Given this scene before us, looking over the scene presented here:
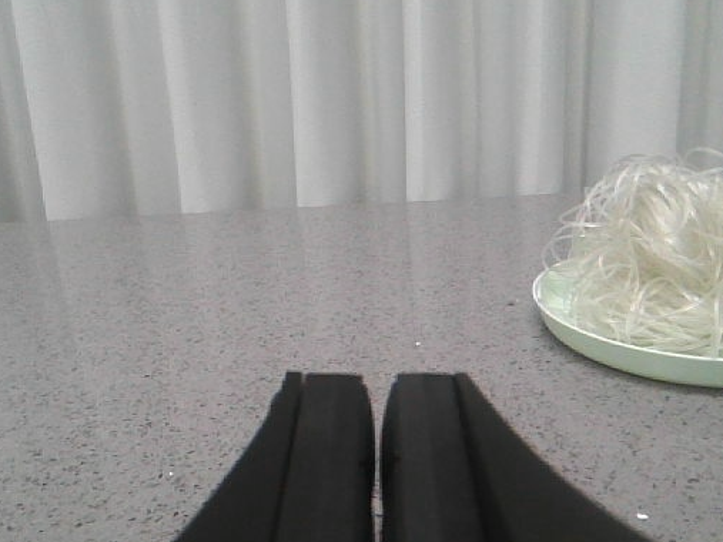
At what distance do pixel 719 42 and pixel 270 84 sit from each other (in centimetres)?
50.0

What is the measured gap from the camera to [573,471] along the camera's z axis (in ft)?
0.953

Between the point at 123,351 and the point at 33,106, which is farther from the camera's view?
the point at 33,106

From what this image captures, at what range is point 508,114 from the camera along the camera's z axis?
79.0 cm

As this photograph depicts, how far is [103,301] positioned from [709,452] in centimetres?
42.1

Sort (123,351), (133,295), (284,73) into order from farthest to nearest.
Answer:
(284,73) > (133,295) > (123,351)

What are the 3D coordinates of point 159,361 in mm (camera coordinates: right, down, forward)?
(-121, 54, 424)

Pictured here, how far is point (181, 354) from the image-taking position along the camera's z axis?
43.1 cm

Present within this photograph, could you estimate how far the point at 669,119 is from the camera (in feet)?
2.520

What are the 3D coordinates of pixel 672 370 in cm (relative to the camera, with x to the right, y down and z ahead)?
(15.4, 4.9, 34.5)

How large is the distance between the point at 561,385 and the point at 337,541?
304 mm

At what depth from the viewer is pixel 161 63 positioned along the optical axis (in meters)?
0.763

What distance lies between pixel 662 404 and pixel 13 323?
42.6 centimetres

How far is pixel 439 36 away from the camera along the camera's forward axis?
74.6 cm

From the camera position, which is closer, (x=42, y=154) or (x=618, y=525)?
(x=618, y=525)

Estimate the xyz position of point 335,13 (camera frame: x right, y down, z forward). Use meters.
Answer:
(-0.027, -0.275, 0.746)

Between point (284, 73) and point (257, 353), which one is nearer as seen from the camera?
point (257, 353)

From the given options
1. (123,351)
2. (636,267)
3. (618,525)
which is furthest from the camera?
(123,351)

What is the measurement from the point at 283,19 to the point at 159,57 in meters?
0.141

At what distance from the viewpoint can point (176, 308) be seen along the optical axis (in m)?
0.508

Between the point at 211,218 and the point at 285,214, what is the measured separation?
84mm

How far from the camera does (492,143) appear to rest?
80.6cm

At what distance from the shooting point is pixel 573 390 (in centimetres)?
35.5
